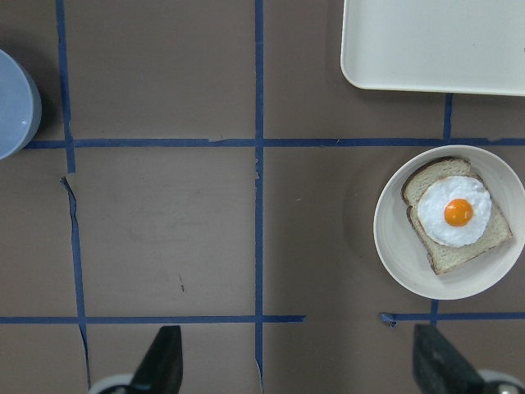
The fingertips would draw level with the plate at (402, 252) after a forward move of 339 millimeters.
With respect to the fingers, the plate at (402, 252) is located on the right.
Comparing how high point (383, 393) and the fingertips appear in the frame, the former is lower.
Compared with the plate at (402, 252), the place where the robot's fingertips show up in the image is lower.
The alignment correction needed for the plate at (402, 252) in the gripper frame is 170 millimeters to the right and 50 millimeters down.
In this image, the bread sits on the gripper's right.
